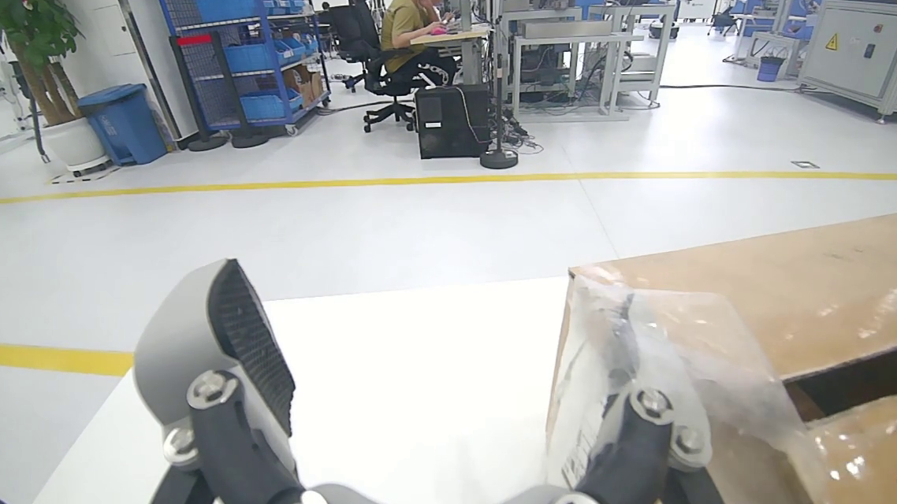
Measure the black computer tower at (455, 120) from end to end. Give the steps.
Real size ≈ 48.5 cm
Edge pixels: (416, 122), (488, 120)
Size in the image = √((488 - 416)² + (122 - 120)²) = 72 px
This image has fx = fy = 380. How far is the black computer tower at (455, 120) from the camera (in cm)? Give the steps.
Depth = focal length × real size / size in the image = 380 × 48.5 / 72 = 256.0 cm
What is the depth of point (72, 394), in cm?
114.8
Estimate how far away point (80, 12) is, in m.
2.502
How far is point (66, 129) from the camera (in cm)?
270.6
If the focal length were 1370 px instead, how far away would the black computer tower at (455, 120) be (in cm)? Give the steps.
Depth = focal length × real size / size in the image = 1370 × 48.5 / 72 = 922.8 cm
